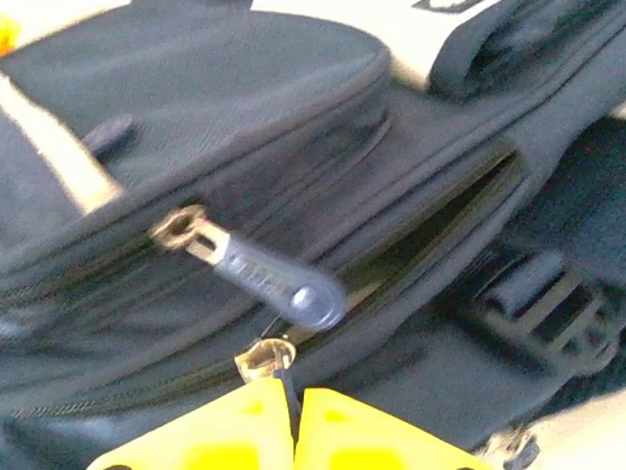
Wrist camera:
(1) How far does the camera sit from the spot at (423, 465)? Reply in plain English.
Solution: Close to 66 mm.
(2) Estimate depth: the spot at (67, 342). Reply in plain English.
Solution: It's roughly 122 mm from the lens.
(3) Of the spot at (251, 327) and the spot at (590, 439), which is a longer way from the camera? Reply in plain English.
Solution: It's the spot at (590, 439).
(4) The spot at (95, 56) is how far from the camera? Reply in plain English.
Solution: Somewhere near 203 mm.
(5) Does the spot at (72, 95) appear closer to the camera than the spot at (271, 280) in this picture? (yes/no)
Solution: no
